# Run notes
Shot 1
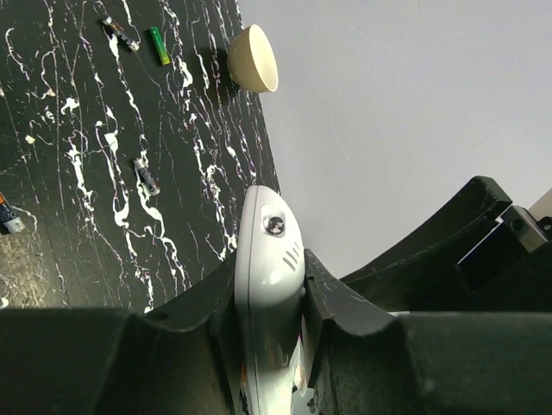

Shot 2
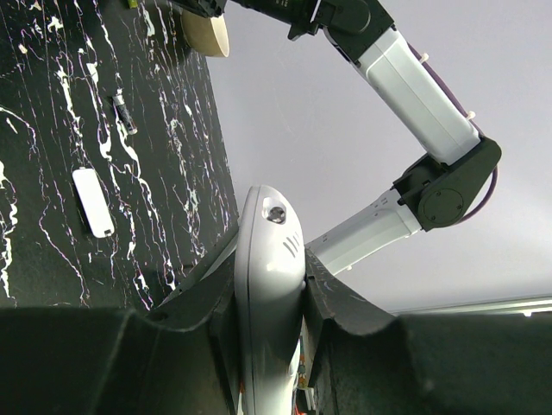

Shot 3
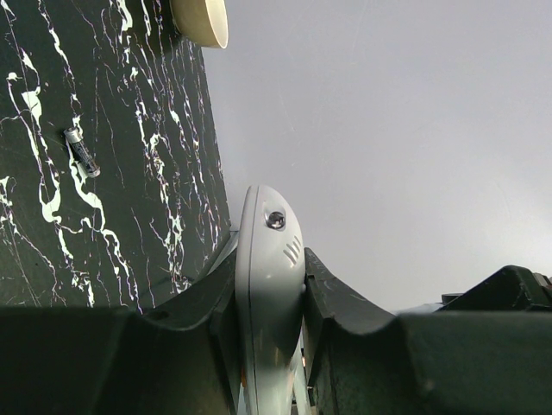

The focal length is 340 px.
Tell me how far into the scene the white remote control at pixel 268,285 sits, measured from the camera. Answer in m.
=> About 0.092m
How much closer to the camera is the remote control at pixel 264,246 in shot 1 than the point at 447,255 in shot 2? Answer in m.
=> 0.724m
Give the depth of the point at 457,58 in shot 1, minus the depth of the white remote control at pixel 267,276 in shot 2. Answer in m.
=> 0.549m
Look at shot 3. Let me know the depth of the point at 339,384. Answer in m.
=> About 0.060m
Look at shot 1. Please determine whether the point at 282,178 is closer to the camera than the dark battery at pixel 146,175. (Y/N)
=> N
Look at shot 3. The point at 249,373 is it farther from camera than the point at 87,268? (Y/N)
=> N
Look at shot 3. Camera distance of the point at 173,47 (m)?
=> About 0.483m
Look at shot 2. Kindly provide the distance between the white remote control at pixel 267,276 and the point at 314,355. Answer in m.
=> About 0.023m
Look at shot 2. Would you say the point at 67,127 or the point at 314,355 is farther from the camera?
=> The point at 67,127
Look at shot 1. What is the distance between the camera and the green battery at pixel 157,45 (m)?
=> About 0.412m
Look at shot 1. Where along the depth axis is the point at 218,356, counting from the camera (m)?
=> About 0.073m
